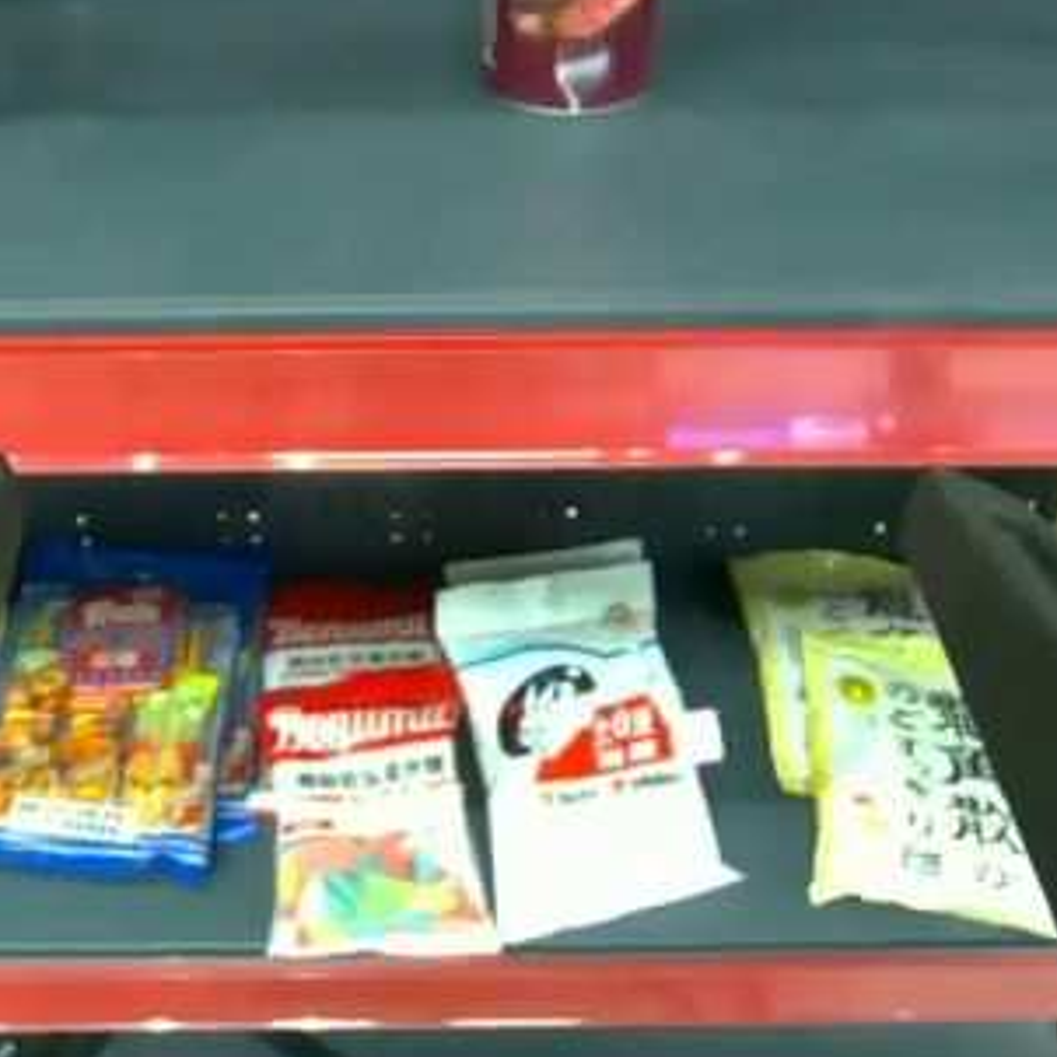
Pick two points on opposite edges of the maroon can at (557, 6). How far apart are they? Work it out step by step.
True span ≈ 6.0 cm
Edge pixels: (493, 5), (657, 9)
Span in the image = √((657 - 493)² + (9 - 5)²) = 164 px
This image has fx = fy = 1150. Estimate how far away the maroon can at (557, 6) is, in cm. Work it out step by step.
Depth = focal length · true span / span in the image = 1150 · 6.0 / 164 = 42.1 cm
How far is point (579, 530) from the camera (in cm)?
80.5
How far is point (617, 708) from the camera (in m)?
0.687
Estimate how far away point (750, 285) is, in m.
0.344
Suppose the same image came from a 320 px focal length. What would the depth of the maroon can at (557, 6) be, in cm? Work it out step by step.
Depth = focal length · true span / span in the image = 320 · 6.0 / 164 = 11.7 cm
